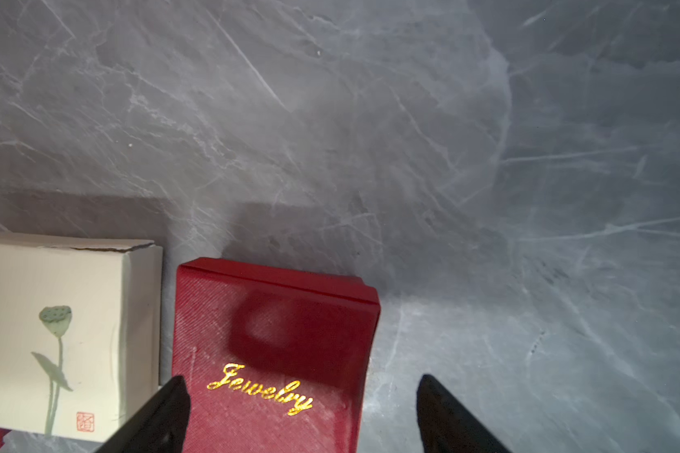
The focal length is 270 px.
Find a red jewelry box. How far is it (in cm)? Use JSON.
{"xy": [275, 368], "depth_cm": 11.3}
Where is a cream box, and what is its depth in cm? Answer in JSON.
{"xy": [38, 326], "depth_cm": 12.9}
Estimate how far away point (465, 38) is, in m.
0.138
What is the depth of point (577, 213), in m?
0.139
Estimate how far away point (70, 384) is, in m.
0.129
